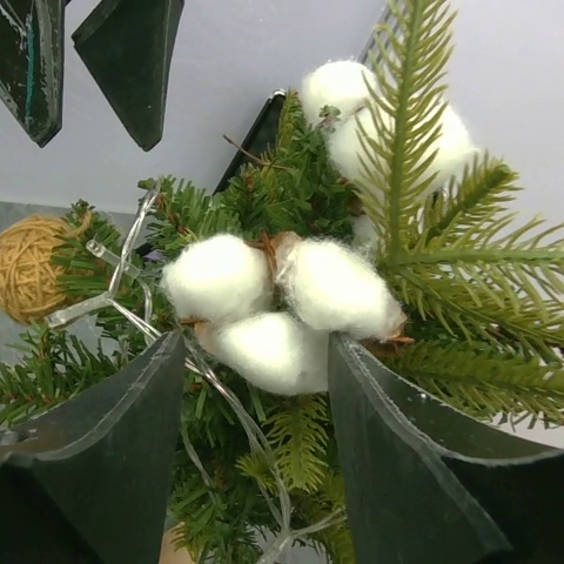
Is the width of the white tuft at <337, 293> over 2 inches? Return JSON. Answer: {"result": false}
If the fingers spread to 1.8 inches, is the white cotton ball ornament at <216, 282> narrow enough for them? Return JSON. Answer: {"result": true}
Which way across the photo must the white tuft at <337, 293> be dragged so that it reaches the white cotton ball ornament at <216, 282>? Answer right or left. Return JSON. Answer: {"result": "left"}
